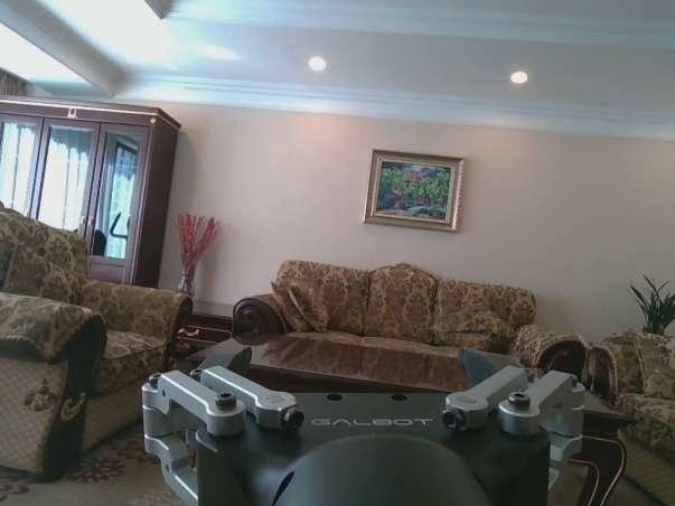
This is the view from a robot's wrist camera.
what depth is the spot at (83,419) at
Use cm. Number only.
174.1
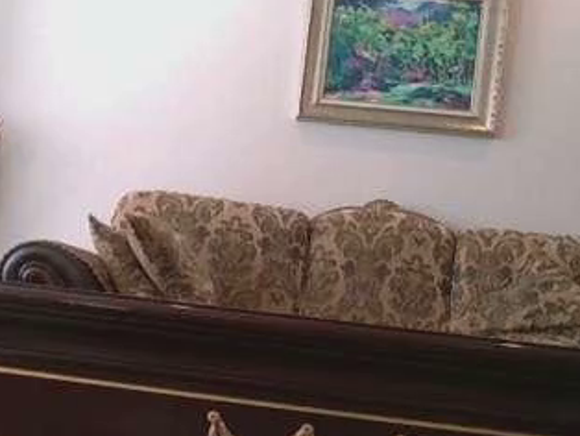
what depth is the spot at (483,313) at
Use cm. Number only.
248.9
